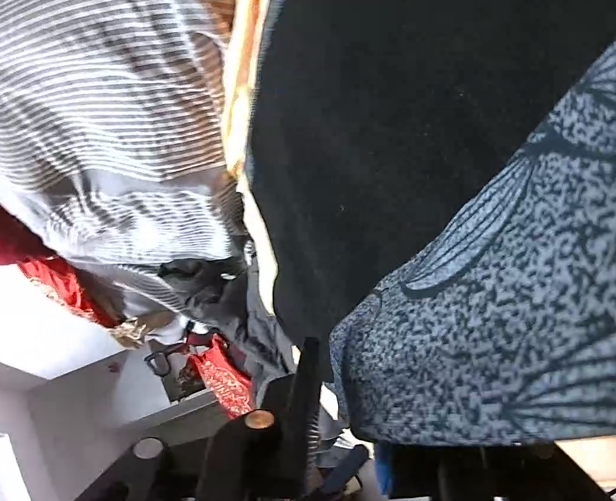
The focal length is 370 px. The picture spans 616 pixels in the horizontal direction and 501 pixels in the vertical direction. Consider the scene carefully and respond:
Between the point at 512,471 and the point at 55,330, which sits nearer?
the point at 512,471

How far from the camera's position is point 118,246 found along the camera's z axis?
2.553ft

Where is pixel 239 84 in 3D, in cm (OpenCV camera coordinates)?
(-8.8, -20.6, 41.8)

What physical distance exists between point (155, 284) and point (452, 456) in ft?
3.470

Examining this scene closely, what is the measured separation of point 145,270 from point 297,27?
83.9cm

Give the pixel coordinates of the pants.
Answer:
(439,60)

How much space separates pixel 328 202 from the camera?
0.232 m

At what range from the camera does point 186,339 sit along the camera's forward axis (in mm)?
1595

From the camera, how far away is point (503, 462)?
6.0 cm

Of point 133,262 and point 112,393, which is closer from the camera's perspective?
point 133,262

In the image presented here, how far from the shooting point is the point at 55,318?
1496 mm

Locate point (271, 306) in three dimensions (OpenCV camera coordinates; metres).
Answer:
(-0.051, 0.077, 0.500)

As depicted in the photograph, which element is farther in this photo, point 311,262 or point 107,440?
point 107,440

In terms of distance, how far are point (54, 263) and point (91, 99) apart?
722 millimetres

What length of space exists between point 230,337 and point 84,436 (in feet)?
9.653

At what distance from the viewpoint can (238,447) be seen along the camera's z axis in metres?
0.070

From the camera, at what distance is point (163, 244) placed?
2.539ft

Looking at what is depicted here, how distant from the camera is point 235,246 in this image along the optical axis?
0.805 m
